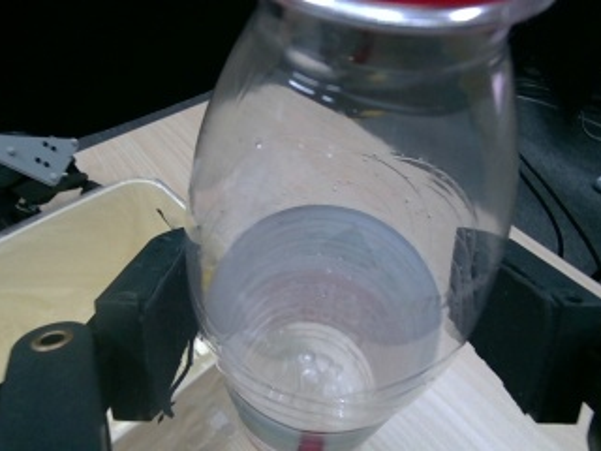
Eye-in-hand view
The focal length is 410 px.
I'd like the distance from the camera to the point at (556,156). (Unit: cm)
162.1 centimetres

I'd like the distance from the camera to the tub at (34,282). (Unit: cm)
29.0 centimetres

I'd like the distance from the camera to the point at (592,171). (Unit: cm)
157.2 centimetres

